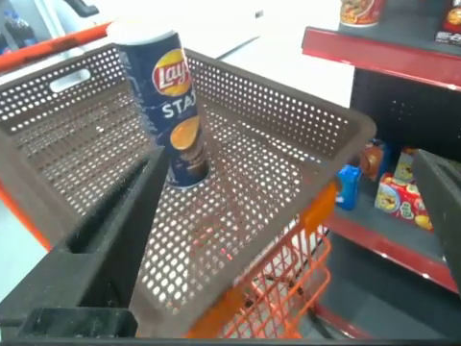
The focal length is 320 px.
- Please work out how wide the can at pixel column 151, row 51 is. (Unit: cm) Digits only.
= 5.8
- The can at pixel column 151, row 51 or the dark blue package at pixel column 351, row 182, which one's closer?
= can
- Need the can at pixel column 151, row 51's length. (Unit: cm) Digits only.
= 19.6
